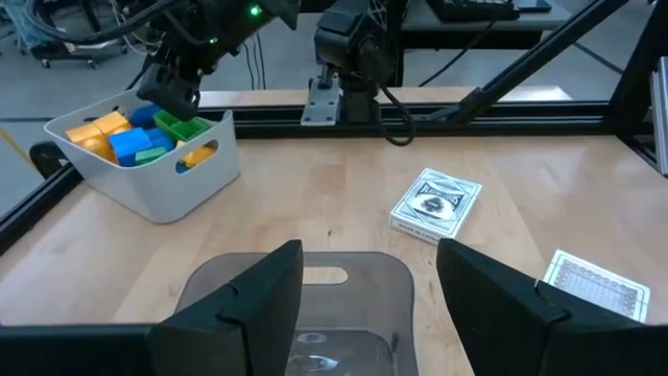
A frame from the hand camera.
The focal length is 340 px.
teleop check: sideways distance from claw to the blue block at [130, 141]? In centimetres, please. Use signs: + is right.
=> -24.3
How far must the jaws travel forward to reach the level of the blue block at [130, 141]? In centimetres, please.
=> 27.6
